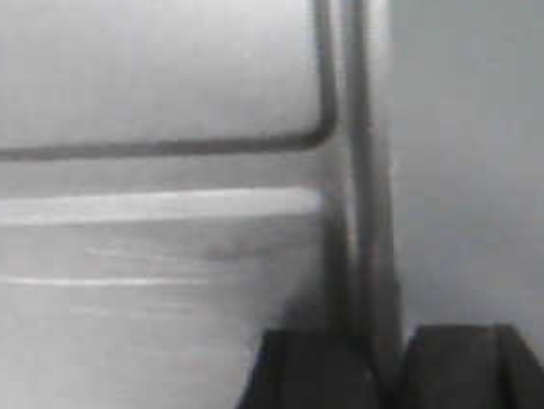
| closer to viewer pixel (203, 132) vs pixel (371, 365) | pixel (371, 365) |
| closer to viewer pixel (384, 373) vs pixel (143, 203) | pixel (384, 373) |
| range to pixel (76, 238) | 12.8 cm |
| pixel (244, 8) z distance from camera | 12.2 cm |
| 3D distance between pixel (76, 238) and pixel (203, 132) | 2.1 cm |
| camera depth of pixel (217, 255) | 12.6 cm |
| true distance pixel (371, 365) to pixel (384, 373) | 0.4 cm |
